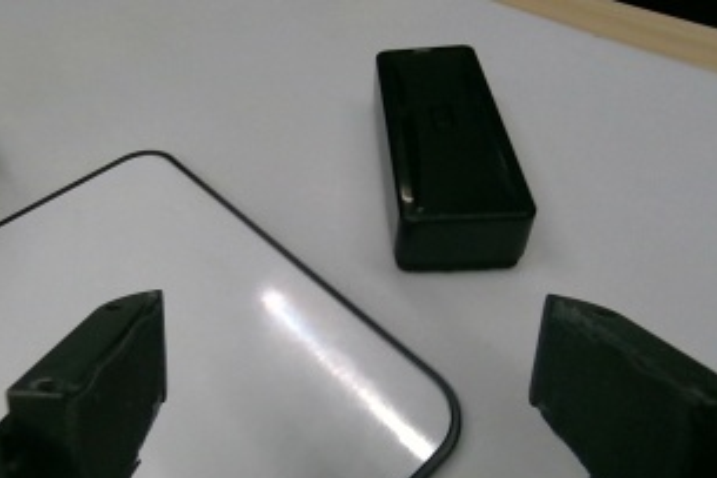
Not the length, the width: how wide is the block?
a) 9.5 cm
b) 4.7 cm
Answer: b) 4.7 cm
